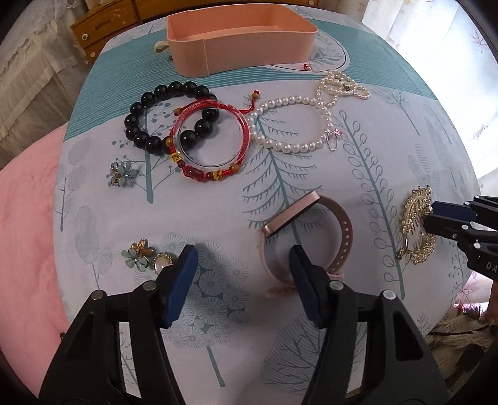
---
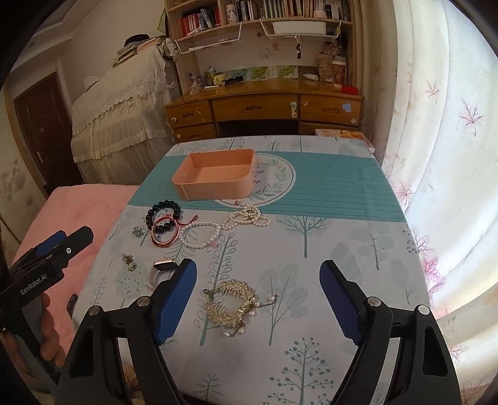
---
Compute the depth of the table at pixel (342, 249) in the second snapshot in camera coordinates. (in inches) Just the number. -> 13
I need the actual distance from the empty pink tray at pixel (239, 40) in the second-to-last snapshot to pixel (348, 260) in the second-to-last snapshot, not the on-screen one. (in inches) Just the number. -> 10
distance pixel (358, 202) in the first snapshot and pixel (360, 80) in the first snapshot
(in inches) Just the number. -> 8
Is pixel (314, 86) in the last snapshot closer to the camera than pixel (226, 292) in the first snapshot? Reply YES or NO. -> NO
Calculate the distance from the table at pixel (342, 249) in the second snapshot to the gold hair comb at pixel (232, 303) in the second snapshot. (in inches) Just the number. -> 9
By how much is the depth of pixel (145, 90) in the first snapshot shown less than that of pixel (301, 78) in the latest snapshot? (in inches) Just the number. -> 45
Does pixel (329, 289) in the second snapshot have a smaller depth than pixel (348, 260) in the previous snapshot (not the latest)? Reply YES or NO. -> YES
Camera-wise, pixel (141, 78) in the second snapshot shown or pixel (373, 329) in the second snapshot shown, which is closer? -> pixel (373, 329) in the second snapshot shown
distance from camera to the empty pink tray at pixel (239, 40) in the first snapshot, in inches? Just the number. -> 6
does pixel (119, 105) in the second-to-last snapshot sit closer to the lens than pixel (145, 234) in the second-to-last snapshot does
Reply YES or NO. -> NO
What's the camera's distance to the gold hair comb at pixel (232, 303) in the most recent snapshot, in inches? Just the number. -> 11
